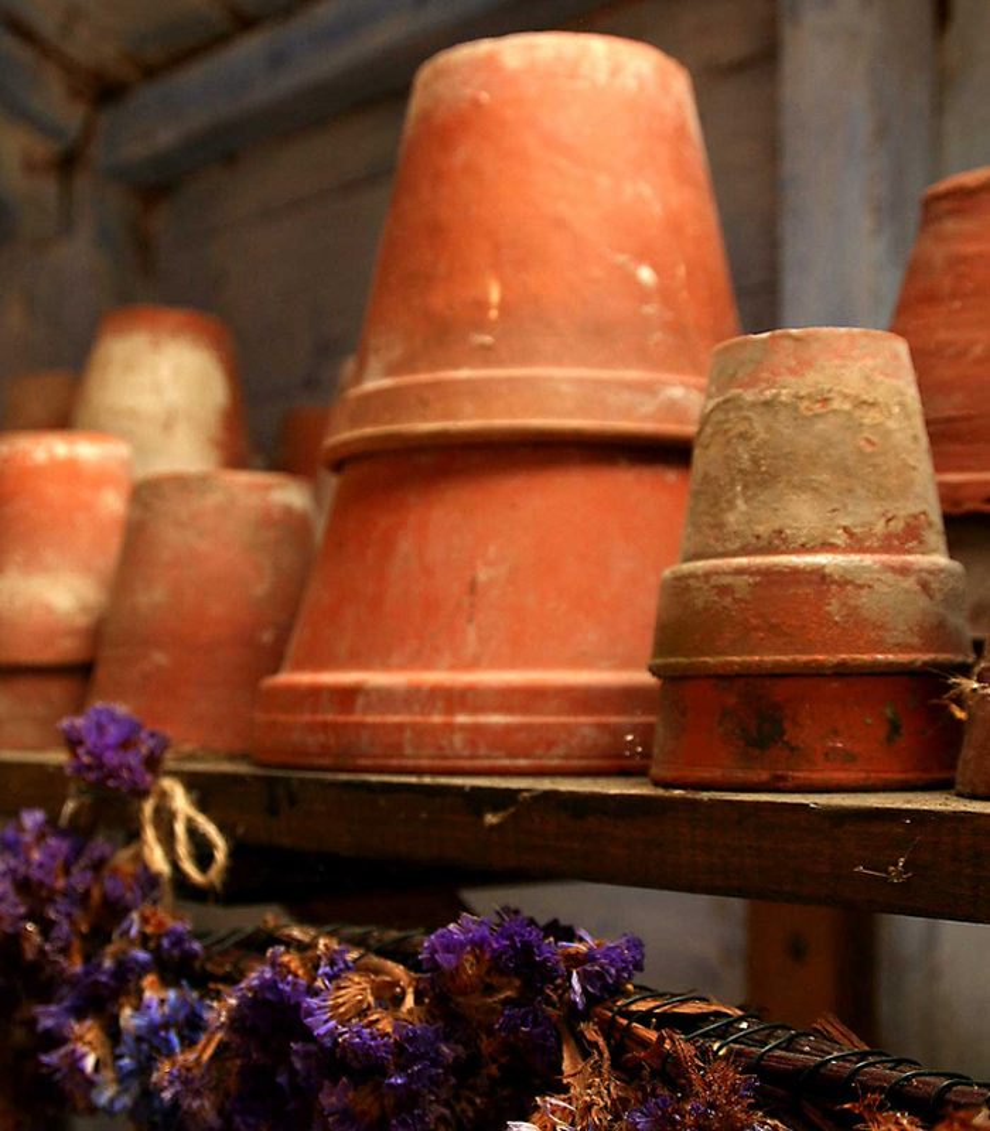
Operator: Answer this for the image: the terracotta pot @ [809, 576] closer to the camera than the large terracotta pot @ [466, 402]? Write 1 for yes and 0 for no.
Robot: 1
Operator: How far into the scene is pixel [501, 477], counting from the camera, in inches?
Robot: 43in.
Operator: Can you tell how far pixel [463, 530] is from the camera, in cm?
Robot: 109cm.
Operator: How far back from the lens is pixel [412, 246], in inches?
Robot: 45in.
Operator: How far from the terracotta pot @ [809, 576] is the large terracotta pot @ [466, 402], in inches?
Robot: 9in.
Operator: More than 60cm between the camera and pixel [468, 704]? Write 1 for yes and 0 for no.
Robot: 1
